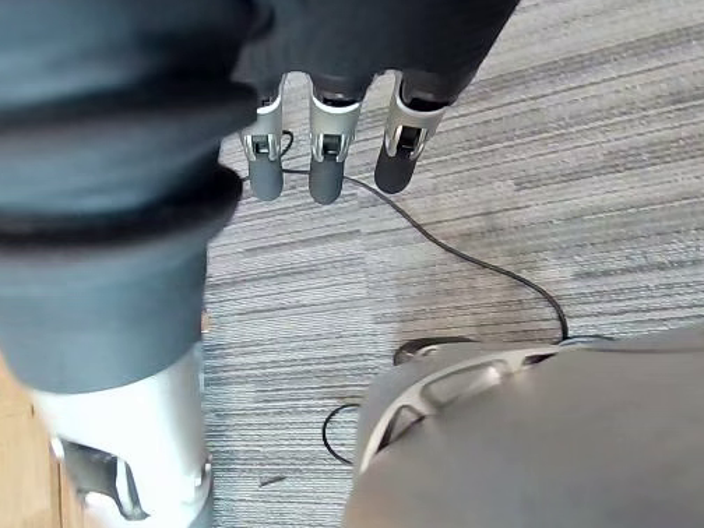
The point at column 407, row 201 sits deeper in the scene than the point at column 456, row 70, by 49.9 centimetres.
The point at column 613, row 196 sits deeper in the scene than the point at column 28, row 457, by 16.5 centimetres.
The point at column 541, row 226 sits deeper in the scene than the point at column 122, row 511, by 46.7 centimetres.
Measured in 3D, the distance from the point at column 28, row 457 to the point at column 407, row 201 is 48.9 centimetres.
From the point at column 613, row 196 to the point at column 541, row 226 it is 8.5 centimetres.
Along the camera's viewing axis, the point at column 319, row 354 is 60.2 centimetres out.
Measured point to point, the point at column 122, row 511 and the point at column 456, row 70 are 9.2 centimetres apart.
